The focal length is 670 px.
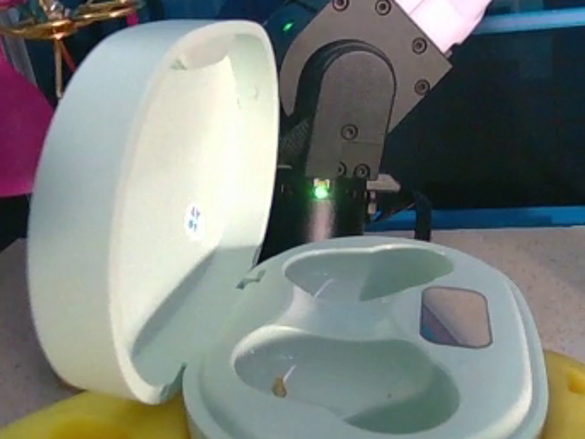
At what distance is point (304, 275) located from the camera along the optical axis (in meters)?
0.095

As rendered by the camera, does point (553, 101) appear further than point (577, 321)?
Yes

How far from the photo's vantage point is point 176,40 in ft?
0.230

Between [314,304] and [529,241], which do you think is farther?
[529,241]

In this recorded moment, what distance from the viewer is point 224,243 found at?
101mm

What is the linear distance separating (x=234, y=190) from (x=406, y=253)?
0.090 ft

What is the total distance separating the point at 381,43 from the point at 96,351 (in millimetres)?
213

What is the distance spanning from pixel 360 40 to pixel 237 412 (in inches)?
8.17

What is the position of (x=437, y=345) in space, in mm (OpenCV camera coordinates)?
(16, 14, 75)

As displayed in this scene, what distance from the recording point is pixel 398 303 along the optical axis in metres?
0.084

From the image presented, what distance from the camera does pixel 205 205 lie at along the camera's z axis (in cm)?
9.6

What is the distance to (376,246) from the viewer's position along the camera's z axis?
0.320 feet

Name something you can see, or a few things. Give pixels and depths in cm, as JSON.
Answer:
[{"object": "pale green charging case", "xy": [374, 412], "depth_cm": 7.2}, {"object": "lid", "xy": [145, 195], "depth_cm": 8.0}]

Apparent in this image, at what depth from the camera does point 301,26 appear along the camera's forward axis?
0.824ft

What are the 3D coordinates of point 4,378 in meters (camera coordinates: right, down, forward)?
(-0.251, 0.137, 0.622)

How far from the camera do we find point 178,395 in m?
0.077

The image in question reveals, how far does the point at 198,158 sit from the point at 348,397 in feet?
0.125

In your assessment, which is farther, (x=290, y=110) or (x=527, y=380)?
(x=290, y=110)
